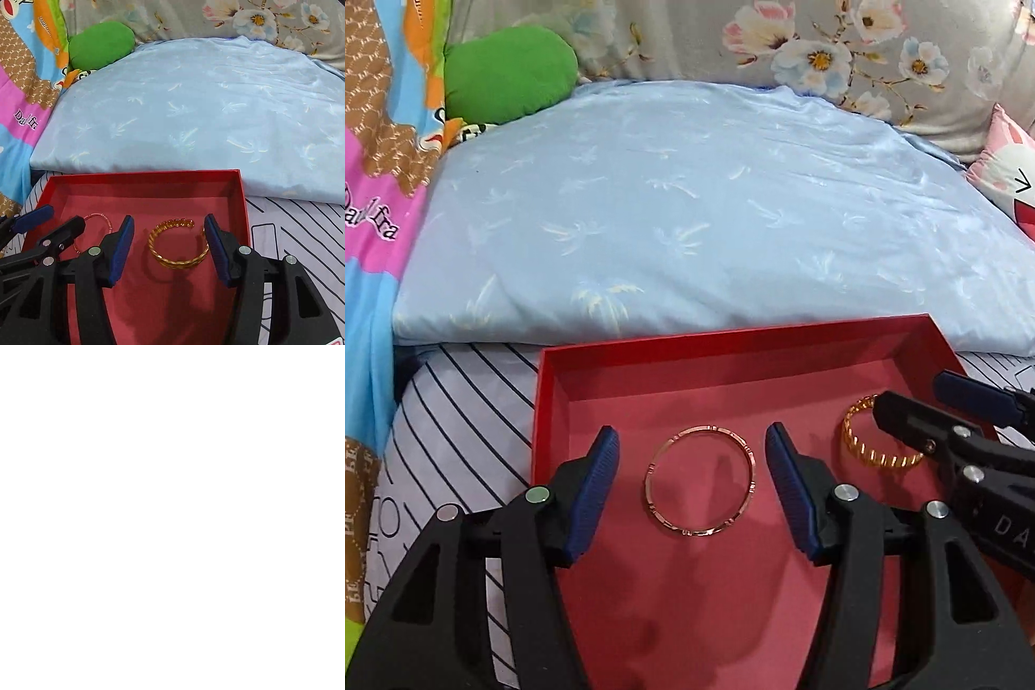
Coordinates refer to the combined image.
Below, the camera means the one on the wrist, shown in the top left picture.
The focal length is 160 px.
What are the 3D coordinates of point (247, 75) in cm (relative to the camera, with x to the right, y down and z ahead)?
(17.5, -22.6, 30.6)

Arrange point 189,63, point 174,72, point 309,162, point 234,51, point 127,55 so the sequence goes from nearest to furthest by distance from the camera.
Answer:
point 309,162 < point 174,72 < point 189,63 < point 234,51 < point 127,55

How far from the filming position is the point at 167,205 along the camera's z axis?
184 millimetres

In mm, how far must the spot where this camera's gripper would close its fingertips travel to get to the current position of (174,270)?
56

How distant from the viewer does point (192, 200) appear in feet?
0.60

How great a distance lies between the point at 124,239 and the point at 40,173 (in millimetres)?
322

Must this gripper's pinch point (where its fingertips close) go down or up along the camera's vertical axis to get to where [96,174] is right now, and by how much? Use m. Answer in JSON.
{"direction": "up", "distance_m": 0.040}

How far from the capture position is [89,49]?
0.52 meters

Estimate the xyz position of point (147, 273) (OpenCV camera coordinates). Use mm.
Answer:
(-25, 102, 141)

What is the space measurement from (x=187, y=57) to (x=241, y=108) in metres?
0.36

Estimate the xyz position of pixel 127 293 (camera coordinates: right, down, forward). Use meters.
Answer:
(-0.045, 0.123, 0.129)

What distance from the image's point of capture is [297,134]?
0.584ft

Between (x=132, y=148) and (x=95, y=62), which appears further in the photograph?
(x=95, y=62)

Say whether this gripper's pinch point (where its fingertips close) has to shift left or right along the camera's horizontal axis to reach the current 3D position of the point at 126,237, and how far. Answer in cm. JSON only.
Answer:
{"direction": "left", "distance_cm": 2.7}

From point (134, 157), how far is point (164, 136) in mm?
48

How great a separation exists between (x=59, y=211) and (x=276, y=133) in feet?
1.07

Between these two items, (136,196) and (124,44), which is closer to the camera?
(136,196)

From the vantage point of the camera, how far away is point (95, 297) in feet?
0.14

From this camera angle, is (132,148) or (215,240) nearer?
(215,240)

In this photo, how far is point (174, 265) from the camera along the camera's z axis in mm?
141

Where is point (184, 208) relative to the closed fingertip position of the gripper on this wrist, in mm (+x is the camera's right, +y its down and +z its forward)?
(15, -2, 51)

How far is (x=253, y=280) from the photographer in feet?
0.17

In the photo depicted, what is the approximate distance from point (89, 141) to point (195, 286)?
240 millimetres

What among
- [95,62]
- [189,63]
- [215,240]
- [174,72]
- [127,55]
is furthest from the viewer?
[127,55]

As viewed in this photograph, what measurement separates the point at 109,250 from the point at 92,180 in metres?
0.13

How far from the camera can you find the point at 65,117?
312 mm

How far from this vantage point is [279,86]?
0.883 feet
